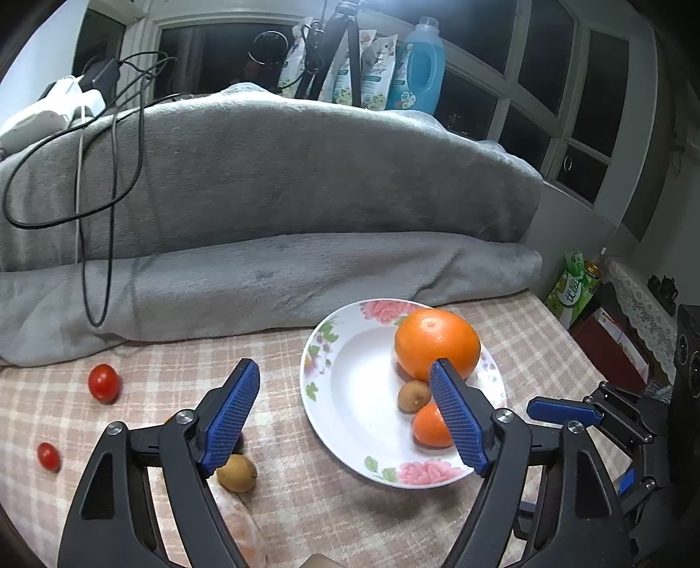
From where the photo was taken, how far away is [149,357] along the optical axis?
194 mm

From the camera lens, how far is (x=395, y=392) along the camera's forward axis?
0.722 ft

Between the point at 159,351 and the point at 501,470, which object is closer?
the point at 501,470

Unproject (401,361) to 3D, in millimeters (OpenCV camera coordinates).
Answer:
(47, 59, 214)

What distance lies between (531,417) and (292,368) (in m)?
0.20

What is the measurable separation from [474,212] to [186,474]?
385mm

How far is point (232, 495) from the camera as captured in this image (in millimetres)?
132

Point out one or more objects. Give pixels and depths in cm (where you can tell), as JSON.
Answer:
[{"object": "small mandarin", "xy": [429, 426], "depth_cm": 16.2}, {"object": "flowered white plate", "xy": [350, 393], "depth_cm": 20.8}, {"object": "speaker", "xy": [687, 350]}, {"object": "small brown fruit", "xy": [412, 396], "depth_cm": 19.4}, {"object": "grey blanket", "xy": [285, 197], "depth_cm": 23.0}]

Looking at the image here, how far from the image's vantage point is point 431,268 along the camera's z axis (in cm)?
30.4

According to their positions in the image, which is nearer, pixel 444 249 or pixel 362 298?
pixel 362 298

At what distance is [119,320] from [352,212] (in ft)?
0.82

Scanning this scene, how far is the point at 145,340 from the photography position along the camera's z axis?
0.20 meters

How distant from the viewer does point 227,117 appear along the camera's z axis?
16.4 cm

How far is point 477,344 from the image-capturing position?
20.4cm

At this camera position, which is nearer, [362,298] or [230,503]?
[230,503]

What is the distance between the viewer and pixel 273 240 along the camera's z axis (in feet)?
0.79

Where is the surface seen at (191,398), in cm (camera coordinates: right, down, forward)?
(-12.4, 8.8, 18.1)

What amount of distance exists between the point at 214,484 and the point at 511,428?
18.4 cm
